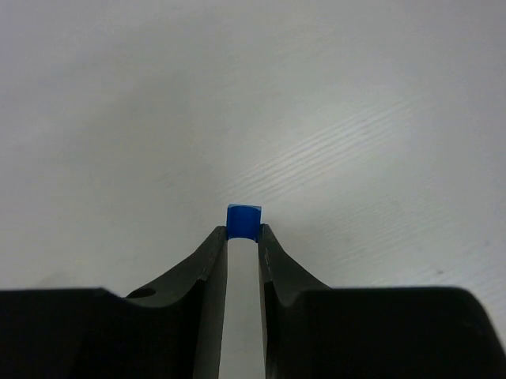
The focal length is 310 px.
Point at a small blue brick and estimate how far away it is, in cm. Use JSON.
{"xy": [243, 217], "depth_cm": 14.1}
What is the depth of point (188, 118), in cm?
25.0
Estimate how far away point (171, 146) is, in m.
0.251
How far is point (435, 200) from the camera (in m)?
0.224
